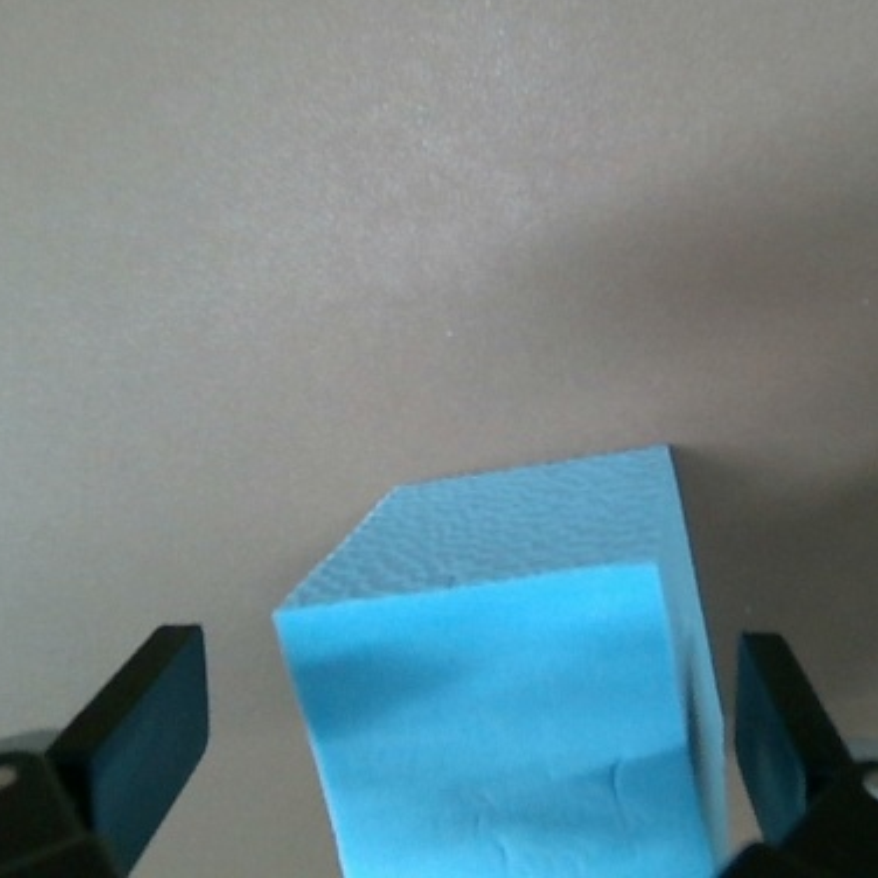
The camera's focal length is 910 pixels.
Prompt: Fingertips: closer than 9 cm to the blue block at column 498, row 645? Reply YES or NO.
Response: YES

